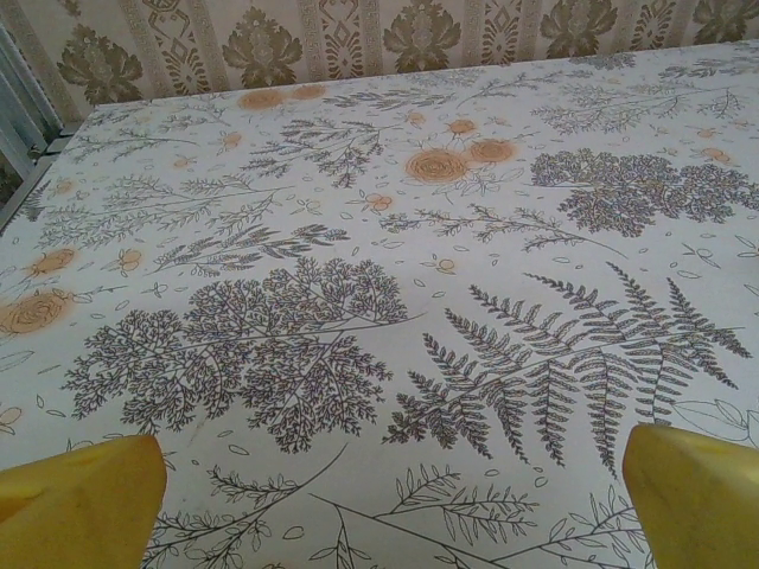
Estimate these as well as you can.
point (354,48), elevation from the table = 19 millimeters.
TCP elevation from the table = 78 millimeters.
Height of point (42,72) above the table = 26 millimeters.
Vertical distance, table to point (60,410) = 0 millimeters.
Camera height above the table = 169 millimeters.
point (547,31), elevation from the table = 19 millimeters.
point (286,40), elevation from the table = 32 millimeters.
